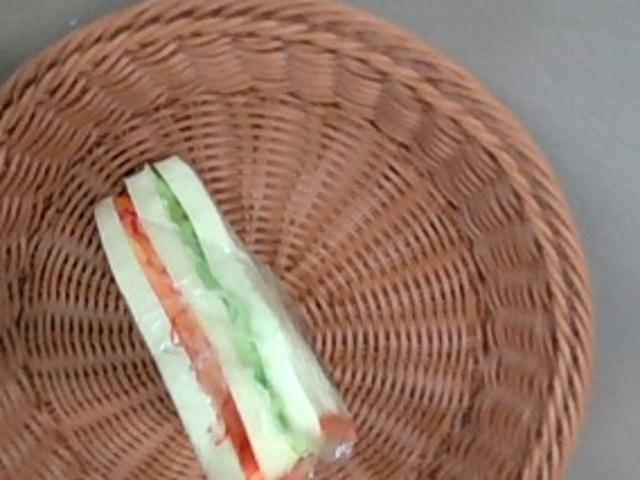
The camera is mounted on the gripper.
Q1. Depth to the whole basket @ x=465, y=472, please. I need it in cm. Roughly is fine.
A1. roughly 40 centimeters

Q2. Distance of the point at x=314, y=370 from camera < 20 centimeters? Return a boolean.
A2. false

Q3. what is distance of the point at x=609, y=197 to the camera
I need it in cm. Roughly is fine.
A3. roughly 41 centimeters

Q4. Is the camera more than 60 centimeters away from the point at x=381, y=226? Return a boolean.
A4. false

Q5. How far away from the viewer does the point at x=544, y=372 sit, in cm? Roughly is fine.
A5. roughly 37 centimeters

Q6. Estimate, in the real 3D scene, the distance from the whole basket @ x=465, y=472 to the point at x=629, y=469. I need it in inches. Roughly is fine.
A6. roughly 4 inches

